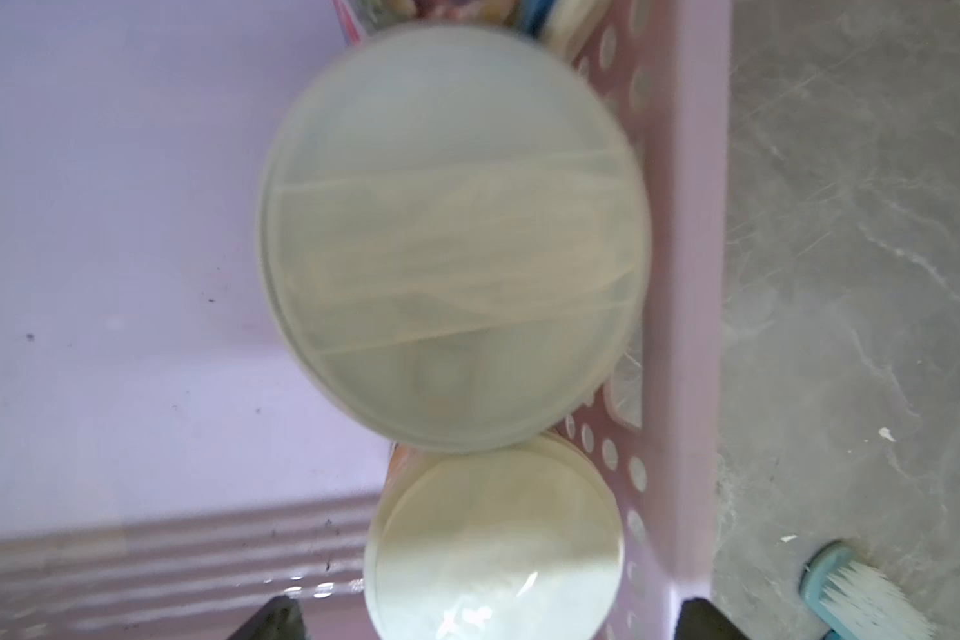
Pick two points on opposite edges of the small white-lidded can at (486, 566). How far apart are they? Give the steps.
True size ~ 6.5 cm
Opposite edges: (363, 582), (624, 549)
Apparent size = sqrt((624 - 363)**2 + (582 - 549)**2) = 263 px
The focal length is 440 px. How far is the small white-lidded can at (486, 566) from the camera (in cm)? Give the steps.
Distance from the camera = focal length * true size / apparent size = 440 * 6.5 / 263 = 10.9 cm
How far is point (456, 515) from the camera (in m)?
0.103
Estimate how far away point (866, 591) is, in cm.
20.6
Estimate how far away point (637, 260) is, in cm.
8.6
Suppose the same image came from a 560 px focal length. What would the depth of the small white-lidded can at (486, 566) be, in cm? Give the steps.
Distance from the camera = focal length * true size / apparent size = 560 * 6.5 / 263 = 13.8 cm
